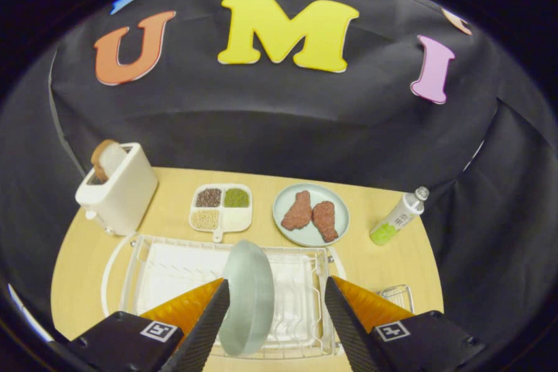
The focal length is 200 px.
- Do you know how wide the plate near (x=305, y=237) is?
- 20.2 cm
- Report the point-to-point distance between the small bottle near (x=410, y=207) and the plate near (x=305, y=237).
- 25.4 cm
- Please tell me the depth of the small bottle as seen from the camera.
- 34.9 cm
